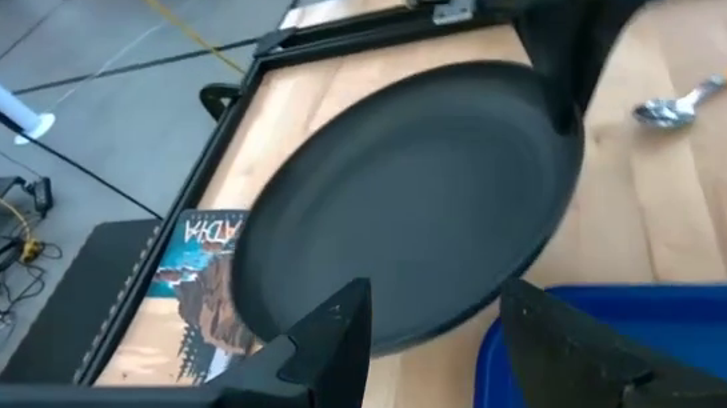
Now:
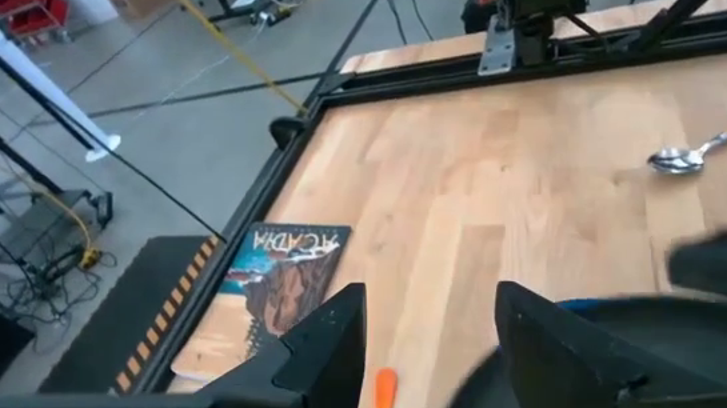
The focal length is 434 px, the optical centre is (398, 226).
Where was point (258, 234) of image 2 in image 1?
[189, 223]
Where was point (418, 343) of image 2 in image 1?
hidden
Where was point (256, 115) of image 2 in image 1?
[196, 84]
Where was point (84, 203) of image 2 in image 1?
[18, 191]
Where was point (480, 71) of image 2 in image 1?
[436, 18]
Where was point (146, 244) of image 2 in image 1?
[93, 232]
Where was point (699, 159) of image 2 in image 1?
[689, 109]
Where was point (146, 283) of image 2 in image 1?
[94, 276]
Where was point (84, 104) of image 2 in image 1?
[8, 81]
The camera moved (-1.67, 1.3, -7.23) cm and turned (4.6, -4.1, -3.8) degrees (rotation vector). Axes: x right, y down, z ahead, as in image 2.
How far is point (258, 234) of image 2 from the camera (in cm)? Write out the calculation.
Same point in image 1: (189, 223)
Lens distortion: small
Corrected for the turn = (189, 223) rotated by (-4.6, 4.1, 3.8) degrees = (225, 245)
Shift in x = 225 - 258 = -33 px
Pixels from centre = 225 - 398 = -173 px
Depth = (focal length * move right - pixels from centre * move ahead) / shift = (434 * (-1.67) - (-173) * (-7.23)) / (-33) = (-724.78 - 1250.79) / (-33) = -1975.57 / (-33) = 59.9 cm
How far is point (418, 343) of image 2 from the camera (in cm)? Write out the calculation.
Same point in image 1: hidden, so can't triangulate
Depth by eye ≈ 42.6 cm
